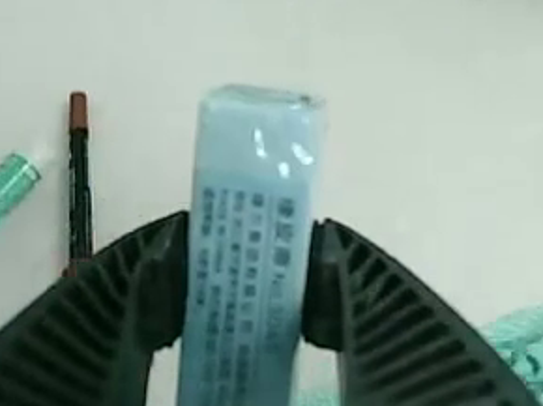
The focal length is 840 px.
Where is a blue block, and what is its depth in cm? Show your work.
Position in the image: (242, 302)
Opposite edges: (185, 307), (301, 318)
Span in pixels = √((301 − 185)² + (318 − 307)²) = 117 px
Physical span ≈ 1.9 cm
Distance from the camera = focal length × physical span ÷ span in pixels = 840 × 1.9 ÷ 117 = 13.6 cm
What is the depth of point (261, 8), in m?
0.465
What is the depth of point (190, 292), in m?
0.135
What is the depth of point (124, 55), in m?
0.445
